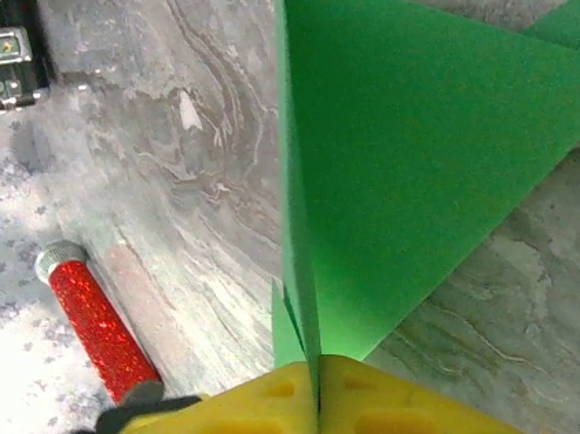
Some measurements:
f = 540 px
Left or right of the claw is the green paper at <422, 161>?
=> Right
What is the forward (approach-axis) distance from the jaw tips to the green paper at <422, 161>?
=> Around 2.9 cm
